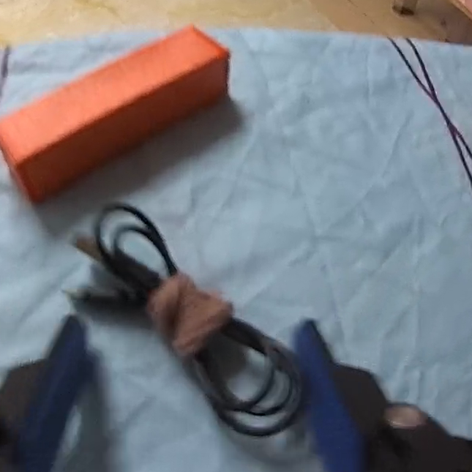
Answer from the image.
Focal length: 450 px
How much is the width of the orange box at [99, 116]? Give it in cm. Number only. 3.2
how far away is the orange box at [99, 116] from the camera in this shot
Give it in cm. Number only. 14.4
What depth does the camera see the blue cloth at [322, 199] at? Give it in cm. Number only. 15.5
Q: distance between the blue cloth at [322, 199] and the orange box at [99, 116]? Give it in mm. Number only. 82
